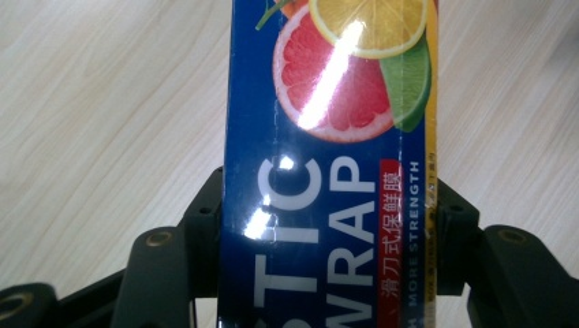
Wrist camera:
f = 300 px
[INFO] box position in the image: (328, 170)
